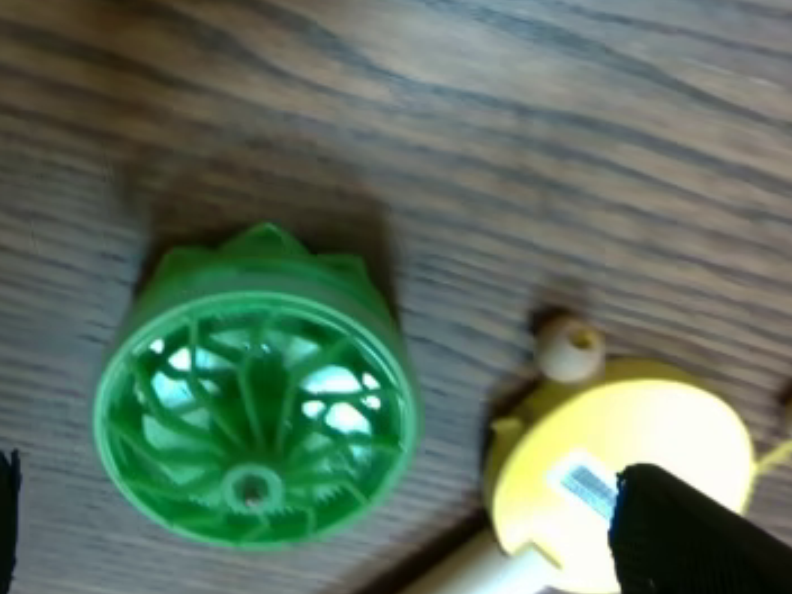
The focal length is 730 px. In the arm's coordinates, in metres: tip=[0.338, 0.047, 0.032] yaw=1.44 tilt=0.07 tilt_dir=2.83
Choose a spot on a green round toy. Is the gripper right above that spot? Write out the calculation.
Green round toy: pixel (255, 415)
Spot straight below the gripper: (313, 427)
Error right in the image ≈ -0.008 m
Error up in the image ≈ 0.002 m
Image right, in the arm's axes = (cos(yaw), sin(yaw)) = (cos(1.44), sin(1.44)) = (0.130, 0.991)
Image up, in the arm's axes = (-sin(yaw), cos(yaw)) = (-0.991, 0.130)
Move = error right × image right + error up × image up = -0.008 × (0.130, 0.991) + 0.002 × (-0.991, 0.130) = (-0.003, -0.008) m
New position = tip + move = (0.338, 0.047) + (-0.003, -0.008) = (0.335, 0.039) m
Distance to move = √((-0.003)² + (-0.008)²) = 0.009 m
Lined up (within 0.02 m)? 0.009 < 0.02, so yes
